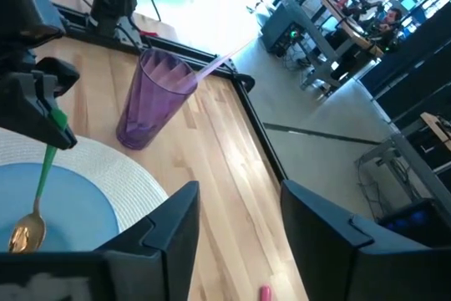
Left of the end effector or right of it, where's the spoon?
For the spoon, it's left.
What is the remaining forward travel for the fingers to reach the spoon?
About 14.1 cm, forward only.
